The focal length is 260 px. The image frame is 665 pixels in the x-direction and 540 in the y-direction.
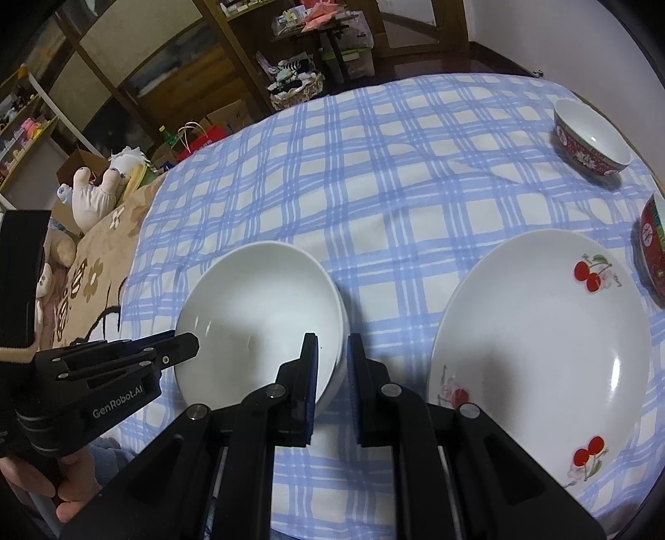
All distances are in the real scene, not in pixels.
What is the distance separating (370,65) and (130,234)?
1497 mm

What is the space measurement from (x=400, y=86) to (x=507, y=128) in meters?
0.175

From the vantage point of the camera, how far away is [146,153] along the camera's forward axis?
1.213 metres

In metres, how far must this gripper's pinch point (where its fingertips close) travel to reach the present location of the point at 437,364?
0.061

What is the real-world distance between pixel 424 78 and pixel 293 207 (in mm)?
306

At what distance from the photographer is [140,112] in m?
0.935

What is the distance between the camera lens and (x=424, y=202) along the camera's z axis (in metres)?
0.196

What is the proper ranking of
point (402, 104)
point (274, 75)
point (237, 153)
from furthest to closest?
point (274, 75) > point (237, 153) > point (402, 104)

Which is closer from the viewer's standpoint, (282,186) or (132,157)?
(282,186)

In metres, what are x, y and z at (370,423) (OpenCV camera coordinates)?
(0.012, 0.044, 0.067)

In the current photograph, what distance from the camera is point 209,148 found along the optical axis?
0.421 meters

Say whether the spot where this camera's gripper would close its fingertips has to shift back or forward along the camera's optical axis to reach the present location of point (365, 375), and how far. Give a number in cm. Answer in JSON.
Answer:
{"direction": "back", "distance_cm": 4.2}

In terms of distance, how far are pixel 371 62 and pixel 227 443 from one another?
167.7 cm

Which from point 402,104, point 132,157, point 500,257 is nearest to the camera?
point 500,257

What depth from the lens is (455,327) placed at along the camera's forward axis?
137 mm

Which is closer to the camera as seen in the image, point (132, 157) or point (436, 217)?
point (436, 217)

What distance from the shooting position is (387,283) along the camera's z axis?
0.629ft

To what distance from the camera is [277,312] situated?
0.624 ft

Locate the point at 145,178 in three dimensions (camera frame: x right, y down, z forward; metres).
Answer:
(-0.664, -0.346, 0.688)

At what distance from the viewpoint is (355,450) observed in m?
0.149

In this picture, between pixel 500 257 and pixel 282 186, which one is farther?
pixel 282 186

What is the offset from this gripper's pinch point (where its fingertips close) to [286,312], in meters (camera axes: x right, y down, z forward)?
(-0.035, -0.009, 0.058)

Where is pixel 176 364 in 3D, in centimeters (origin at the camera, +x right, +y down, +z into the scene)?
(-11.2, 6.4, 15.2)

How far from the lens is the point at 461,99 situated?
0.257 meters

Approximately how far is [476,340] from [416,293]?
58mm

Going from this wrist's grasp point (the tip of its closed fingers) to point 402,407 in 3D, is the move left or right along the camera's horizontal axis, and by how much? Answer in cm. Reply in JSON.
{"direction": "right", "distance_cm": 2.0}

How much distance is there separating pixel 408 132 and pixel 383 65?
1625mm
